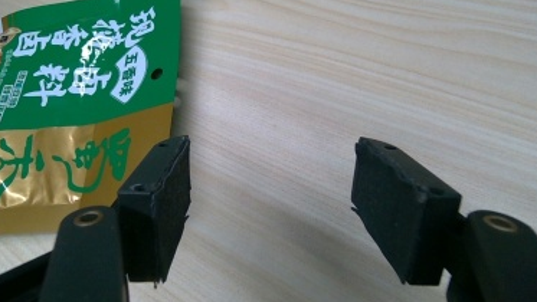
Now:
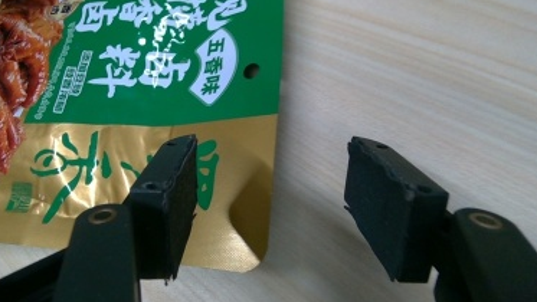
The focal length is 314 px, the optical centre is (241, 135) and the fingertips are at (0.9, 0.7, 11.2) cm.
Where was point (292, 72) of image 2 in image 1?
[192, 73]
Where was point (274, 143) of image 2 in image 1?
[170, 123]
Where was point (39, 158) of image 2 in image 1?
out of view
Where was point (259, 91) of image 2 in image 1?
[161, 88]
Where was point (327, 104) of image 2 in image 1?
[218, 94]
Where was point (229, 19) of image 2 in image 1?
[141, 38]
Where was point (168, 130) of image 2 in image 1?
[93, 126]
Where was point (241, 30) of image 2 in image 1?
[150, 45]
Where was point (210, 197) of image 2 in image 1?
[124, 172]
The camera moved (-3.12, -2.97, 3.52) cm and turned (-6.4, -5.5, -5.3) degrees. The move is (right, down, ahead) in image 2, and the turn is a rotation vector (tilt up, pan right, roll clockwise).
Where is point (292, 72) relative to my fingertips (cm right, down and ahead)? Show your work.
In image 1: (192, 73)
Lens distortion: small
With the camera's turn undone = (192, 73) rotated by (6.4, 5.5, 5.3) degrees = (229, 33)
Shift in x = 229 - 292 = -63 px
Pixels from centre = 229 - 241 = -12 px
Depth = (focal length * move right - pixels from centre * move ahead) / shift = (314 * (-3.12) - (-12) * 3.52) / (-63) = (-979.68 - (-42.24)) / (-63) = -937.44 / (-63) = 14.9 cm
Right of the camera = (x - centre x) * depth / focal length = (292 - 241) * 14.9 / 314 = 2.4 cm
Down from the camera = (y - centre y) * depth / focal length = (72 - 135) * 14.9 / 314 = -3.0 cm
From the fingertips = (right, down, depth) - fingertips = (2.4, -3.0, 14.9) - (0.9, 0.7, 11.2) = (1.5, -3.7, 3.7) cm
Between the fingers? no
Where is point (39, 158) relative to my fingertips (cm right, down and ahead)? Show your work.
In image 1: out of view, so can't triangulate
Depth ≈ 15.4 cm
Right of the camera = (x - centre x) * depth / focal length = (39 - 241) * 15.4 / 314 = -9.9 cm
Down from the camera = (y - centre y) * depth / focal length = (158 - 135) * 15.4 / 314 = 1.1 cm
From the fingertips = (right, down, depth) - fingertips = (-9.9, 1.1, 15.4) - (0.9, 0.7, 11.2) = (-10.8, 0.4, 4.2) cm
Between the fingers? no
